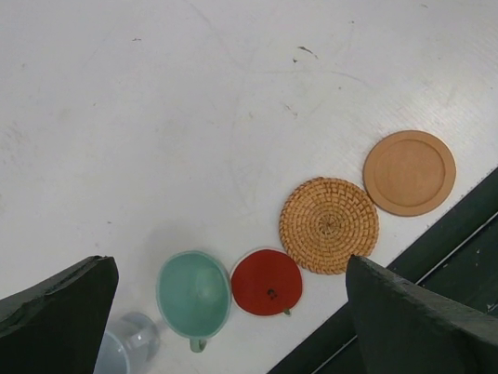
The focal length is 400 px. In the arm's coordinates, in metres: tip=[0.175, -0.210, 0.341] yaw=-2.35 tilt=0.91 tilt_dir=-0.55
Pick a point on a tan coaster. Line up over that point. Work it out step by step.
Tan coaster: at (329, 224)
Going straight down, the gripper lands at: (310, 232)
Offset right in the picture ≈ 0.021 m
Offset up in the picture ≈ 0.009 m
Picture right, in the arm's axes = (cos(yaw), sin(yaw)) = (cos(-2.35), sin(-2.35)) = (-0.703, -0.711)
Picture up, in the arm's axes = (-sin(yaw), cos(yaw)) = (0.711, -0.703)
Move = offset right * picture right + offset up * picture up = 0.021 * (-0.703, -0.711) + 0.009 * (0.711, -0.703) = (-0.008, -0.021) m
Target = tip + move = (0.175, -0.210) + (-0.008, -0.021) = (0.167, -0.231) m
Distance to move = sqrt((-0.008)^2 + (-0.021)^2) = 0.022 m
Lined up before moving (within 0.02 m)? 0.022 >= 0.02, so no
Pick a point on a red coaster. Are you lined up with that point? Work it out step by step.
Red coaster: at (266, 274)
Going straight down, the gripper lands at: (310, 232)
Offset right in the picture ≈ -0.052 m
Offset up in the picture ≈ -0.050 m
Picture right, in the arm's axes = (cos(yaw), sin(yaw)) = (cos(-2.35), sin(-2.35)) = (-0.703, -0.711)
Picture up, in the arm's axes = (-sin(yaw), cos(yaw)) = (0.711, -0.703)
Move = offset right * picture right + offset up * picture up = -0.052 * (-0.703, -0.711) + (-0.050) * (0.711, -0.703) = (0.001, 0.072) m
Target = tip + move = (0.175, -0.210) + (0.001, 0.072) = (0.176, -0.138) m
Distance to move = sqrt(0.001^2 + 0.072^2) = 0.072 m
Lined up (within 0.02 m)? 0.072 >= 0.02, so no
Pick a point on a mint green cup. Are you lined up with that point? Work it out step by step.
Mint green cup: at (192, 287)
Going straight down, the gripper lands at: (310, 232)
Offset right in the picture ≈ -0.139 m
Offset up in the picture ≈ -0.067 m
Picture right, in the arm's axes = (cos(yaw), sin(yaw)) = (cos(-2.35), sin(-2.35)) = (-0.703, -0.711)
Picture up, in the arm's axes = (-sin(yaw), cos(yaw)) = (0.711, -0.703)
Move = offset right * picture right + offset up * picture up = -0.139 * (-0.703, -0.711) + (-0.067) * (0.711, -0.703) = (0.050, 0.146) m
Target = tip + move = (0.175, -0.210) + (0.050, 0.146) = (0.225, -0.064) m
Distance to move = sqrt(0.050^2 + 0.146^2) = 0.154 m
Lined up (within 0.02 m)? 0.154 >= 0.02, so no
